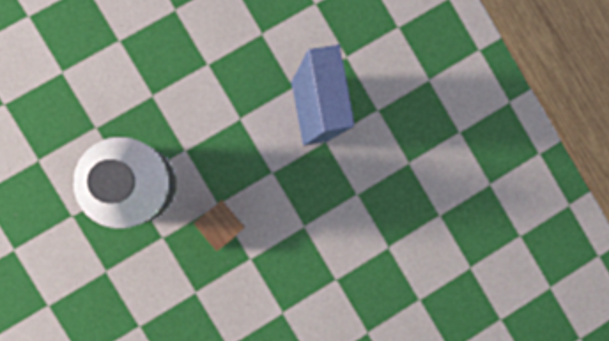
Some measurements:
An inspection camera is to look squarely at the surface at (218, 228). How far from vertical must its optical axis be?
0 deg
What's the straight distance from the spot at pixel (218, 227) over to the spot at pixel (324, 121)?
14.8cm
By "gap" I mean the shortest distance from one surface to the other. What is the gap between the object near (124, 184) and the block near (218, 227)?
2.5cm
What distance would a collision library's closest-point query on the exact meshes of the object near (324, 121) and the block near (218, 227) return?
8.6cm
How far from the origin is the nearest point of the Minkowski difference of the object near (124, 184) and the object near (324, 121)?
11.5cm
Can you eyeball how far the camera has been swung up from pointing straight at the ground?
7 deg
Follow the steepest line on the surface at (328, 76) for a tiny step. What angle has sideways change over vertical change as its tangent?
90 deg
